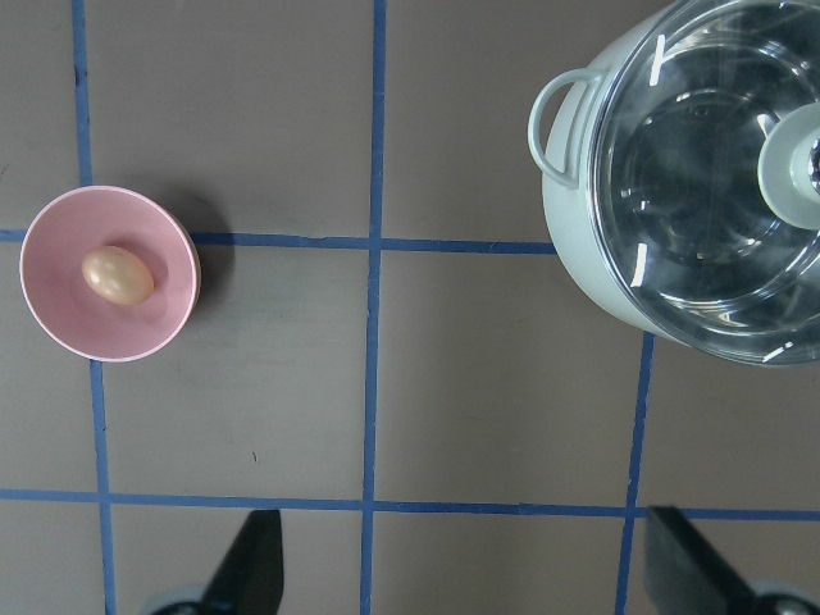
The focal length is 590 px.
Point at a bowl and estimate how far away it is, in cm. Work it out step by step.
Location: (77, 336)
Endpoints: (43, 208), (173, 338)
Apparent span = √((173 - 43)² + (338 - 208)²) = 184 px
Actual span ≈ 13.4 cm
Depth = focal length · actual span / apparent span = 590 · 13.4 / 184 = 43.0 cm
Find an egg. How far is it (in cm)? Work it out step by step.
Location: (119, 274)
Endpoints: (101, 297), (135, 255)
Apparent span = √((135 - 101)² + (297 - 255)²) = 54 px
Actual span ≈ 4.4 cm
Depth = focal length · actual span / apparent span = 590 · 4.4 / 54 = 48.1 cm
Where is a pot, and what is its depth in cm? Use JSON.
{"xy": [573, 224], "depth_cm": 40.8}
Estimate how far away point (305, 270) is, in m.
0.51
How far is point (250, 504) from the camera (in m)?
0.54
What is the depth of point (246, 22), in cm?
47.4
